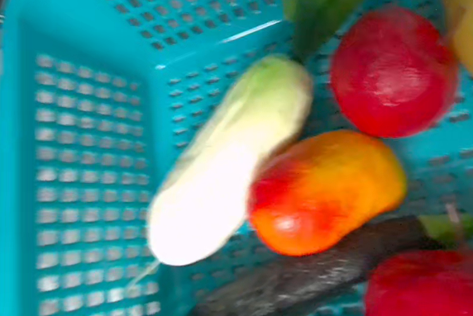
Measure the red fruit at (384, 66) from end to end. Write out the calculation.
Actual size ≈ 5.7 cm
Edge pixels: (349, 29), (436, 120)
Apparent size = √((436 - 349)² + (120 - 29)²) = 126 px
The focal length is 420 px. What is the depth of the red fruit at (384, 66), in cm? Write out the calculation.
Distance = focal length · actual size / apparent size = 420 · 5.7 / 126 = 19.0 cm
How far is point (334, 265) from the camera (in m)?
0.21
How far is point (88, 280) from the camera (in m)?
0.23
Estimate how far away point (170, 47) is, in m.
0.30
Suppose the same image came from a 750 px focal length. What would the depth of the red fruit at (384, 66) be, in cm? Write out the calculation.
Distance = focal length · actual size / apparent size = 750 · 5.7 / 126 = 33.9 cm
